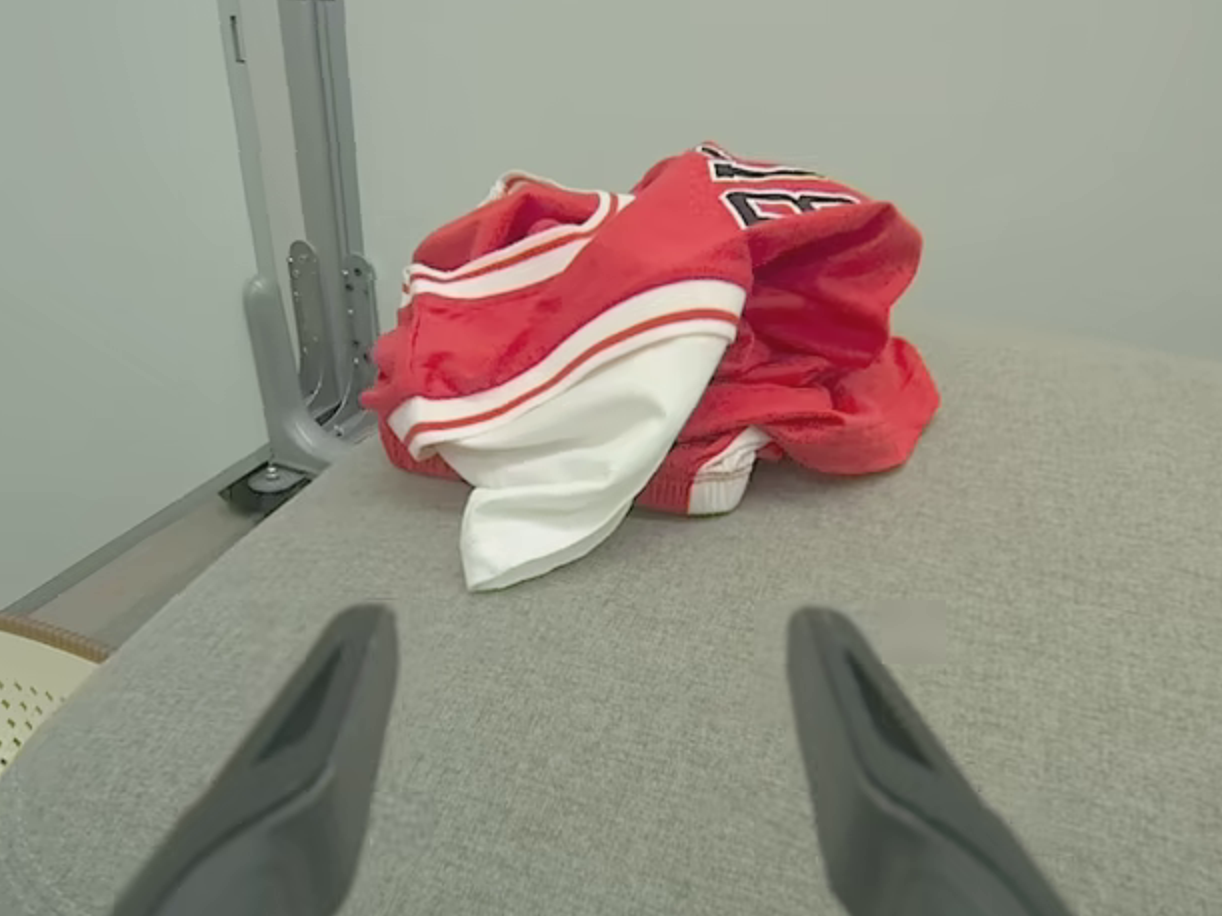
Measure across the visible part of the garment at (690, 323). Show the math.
True span: about 19.3 cm
Edge pixels: (382, 418), (919, 253)
Span in the image = sqrt((919 - 382)^2 + (418 - 253)^2) = 562 px
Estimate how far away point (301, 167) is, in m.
0.847
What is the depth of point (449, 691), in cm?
26.8
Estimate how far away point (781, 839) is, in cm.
22.8
